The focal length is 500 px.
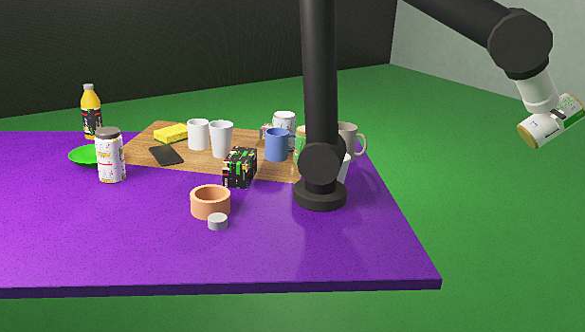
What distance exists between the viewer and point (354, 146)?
151.4 centimetres

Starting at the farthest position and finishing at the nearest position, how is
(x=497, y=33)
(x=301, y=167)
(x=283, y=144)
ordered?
1. (x=283, y=144)
2. (x=301, y=167)
3. (x=497, y=33)

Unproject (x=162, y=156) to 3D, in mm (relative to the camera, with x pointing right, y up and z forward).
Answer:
(-393, 30, 1491)

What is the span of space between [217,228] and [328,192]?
298 millimetres

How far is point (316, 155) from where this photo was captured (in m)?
1.192

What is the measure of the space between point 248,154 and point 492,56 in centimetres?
68.0

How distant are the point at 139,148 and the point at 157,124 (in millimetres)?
223

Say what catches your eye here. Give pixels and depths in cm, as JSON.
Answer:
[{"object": "sponge", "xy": [172, 134], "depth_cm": 159.5}, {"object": "jar", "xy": [110, 155], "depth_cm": 128.8}]

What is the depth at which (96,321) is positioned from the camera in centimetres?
170.1

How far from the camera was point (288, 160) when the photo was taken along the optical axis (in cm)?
152.2

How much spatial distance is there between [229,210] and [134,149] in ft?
1.652

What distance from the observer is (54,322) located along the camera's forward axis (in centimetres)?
168.6

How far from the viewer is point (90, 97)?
1.559 m

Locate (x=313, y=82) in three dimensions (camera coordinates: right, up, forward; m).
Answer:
(0.048, 0.193, 1.141)

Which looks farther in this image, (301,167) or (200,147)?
(200,147)

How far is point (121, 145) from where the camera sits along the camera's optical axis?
4.298 feet

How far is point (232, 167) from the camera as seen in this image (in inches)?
51.76

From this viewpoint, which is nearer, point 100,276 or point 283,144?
point 100,276
